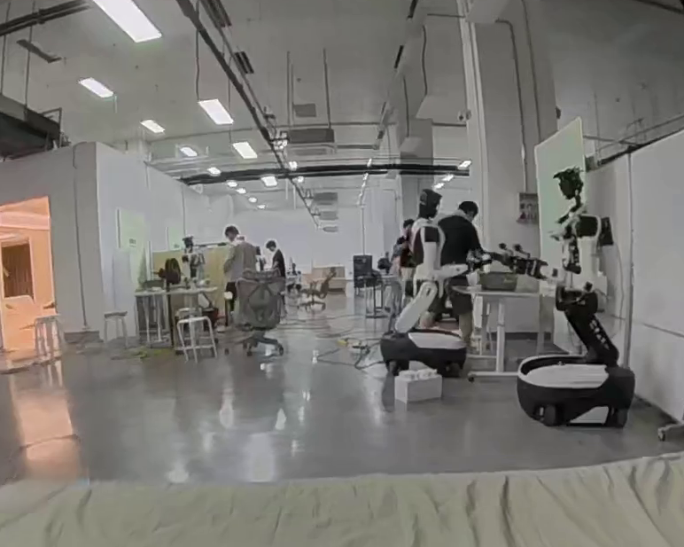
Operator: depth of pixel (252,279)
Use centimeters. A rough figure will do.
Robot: about 522 centimeters
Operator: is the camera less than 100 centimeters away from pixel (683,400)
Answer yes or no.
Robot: no
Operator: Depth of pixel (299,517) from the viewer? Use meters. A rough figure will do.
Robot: about 0.81 meters
